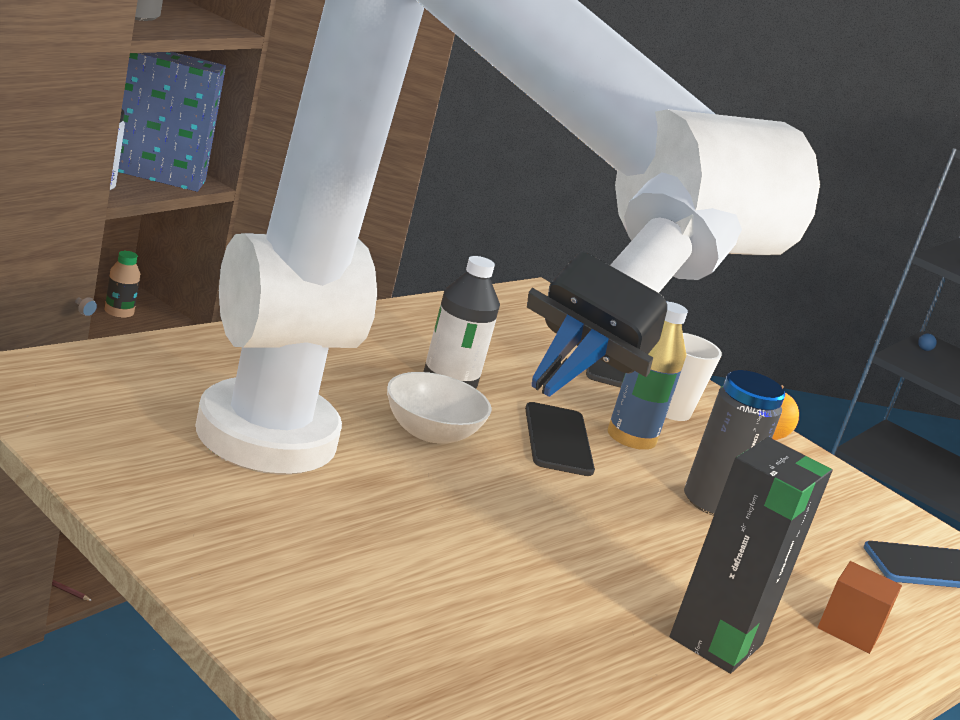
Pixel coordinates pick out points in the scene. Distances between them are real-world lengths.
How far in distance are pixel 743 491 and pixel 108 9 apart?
1177mm

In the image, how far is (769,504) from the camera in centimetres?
122.6

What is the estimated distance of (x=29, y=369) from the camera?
1466 millimetres

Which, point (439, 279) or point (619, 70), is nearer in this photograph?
point (619, 70)

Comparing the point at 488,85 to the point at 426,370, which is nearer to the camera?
the point at 426,370

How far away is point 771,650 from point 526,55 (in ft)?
1.951

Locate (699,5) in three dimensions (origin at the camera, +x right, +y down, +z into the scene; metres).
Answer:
(0.565, -0.912, 3.704)

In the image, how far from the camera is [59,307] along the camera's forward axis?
212.4cm

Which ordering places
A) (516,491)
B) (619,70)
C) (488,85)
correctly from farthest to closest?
(488,85) > (516,491) > (619,70)

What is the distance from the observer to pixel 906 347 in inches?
129.97

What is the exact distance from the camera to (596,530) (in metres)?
1.456

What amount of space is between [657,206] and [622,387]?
0.564 metres

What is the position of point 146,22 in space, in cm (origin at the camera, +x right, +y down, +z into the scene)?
(-49.4, -50.0, 213.4)

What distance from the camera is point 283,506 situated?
135.3 cm

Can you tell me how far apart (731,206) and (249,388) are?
0.535m

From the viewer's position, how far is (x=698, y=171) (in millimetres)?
1073

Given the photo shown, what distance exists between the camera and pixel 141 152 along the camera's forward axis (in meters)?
2.260
